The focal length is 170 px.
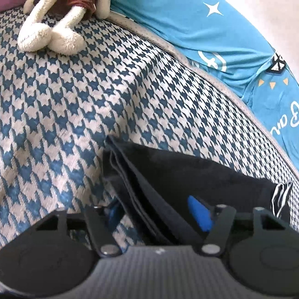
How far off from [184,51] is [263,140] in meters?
0.290

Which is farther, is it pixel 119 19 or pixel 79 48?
pixel 119 19

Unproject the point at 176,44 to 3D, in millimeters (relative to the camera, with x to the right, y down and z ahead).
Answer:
(55, -228, 317)

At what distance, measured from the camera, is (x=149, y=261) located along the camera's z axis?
0.166 ft

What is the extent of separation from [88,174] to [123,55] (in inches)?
7.72

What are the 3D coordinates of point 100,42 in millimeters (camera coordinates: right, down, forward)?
(-82, -175, 231)

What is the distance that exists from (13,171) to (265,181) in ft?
1.198

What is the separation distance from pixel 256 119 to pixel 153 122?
0.328m

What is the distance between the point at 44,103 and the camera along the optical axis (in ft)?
0.514

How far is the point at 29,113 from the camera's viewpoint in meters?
0.144

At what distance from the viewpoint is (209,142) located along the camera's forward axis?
0.252 m

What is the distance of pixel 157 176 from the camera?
0.581ft

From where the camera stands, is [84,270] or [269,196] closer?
[84,270]

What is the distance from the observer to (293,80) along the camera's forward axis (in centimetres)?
30.7

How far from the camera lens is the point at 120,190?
0.147 metres

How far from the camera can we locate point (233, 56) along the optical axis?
309 millimetres

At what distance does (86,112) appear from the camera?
0.178 m

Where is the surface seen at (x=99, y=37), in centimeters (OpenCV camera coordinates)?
(-8.6, -19.0, 23.5)

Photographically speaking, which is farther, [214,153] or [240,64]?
[240,64]

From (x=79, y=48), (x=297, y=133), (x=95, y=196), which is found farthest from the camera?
(x=297, y=133)

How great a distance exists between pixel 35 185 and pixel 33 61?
16.2cm

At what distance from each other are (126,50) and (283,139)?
1.616 ft

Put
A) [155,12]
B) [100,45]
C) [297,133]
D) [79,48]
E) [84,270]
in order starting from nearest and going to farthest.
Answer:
1. [84,270]
2. [79,48]
3. [100,45]
4. [155,12]
5. [297,133]
